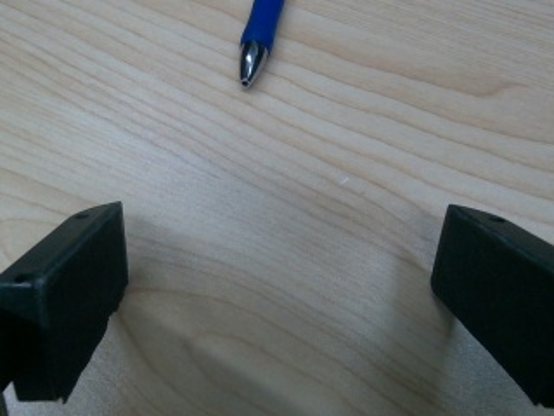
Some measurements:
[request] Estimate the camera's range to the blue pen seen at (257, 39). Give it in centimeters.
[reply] About 13.0 centimeters
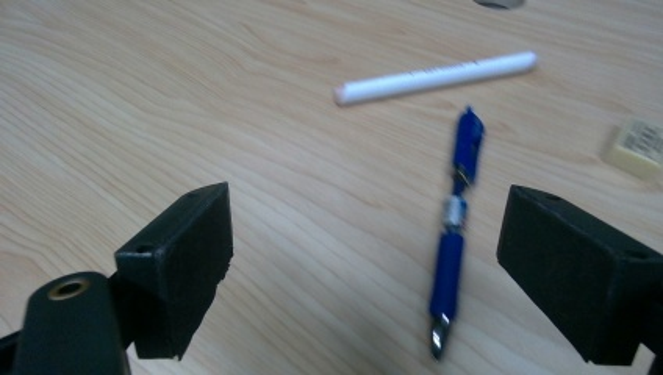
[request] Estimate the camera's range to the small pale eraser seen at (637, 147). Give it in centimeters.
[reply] About 18.2 centimeters
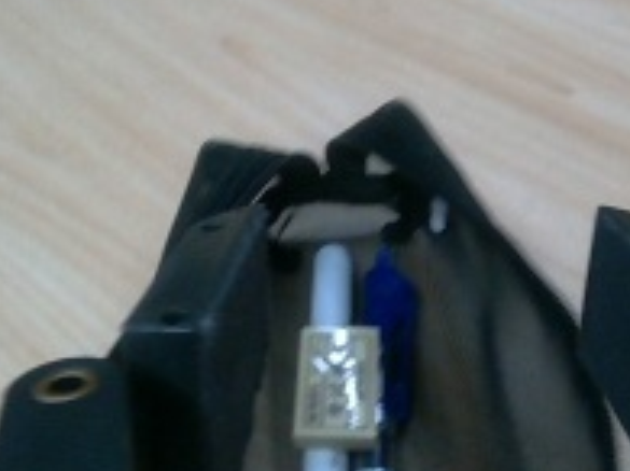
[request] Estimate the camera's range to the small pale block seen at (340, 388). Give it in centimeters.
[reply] About 20.0 centimeters
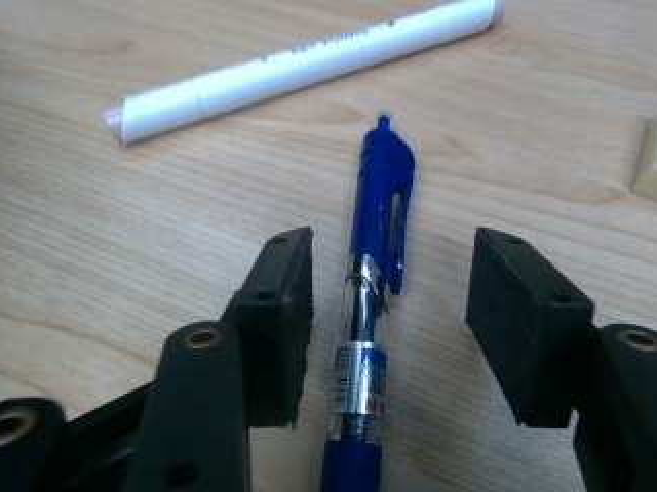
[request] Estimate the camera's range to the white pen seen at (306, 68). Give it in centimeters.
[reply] About 14.8 centimeters
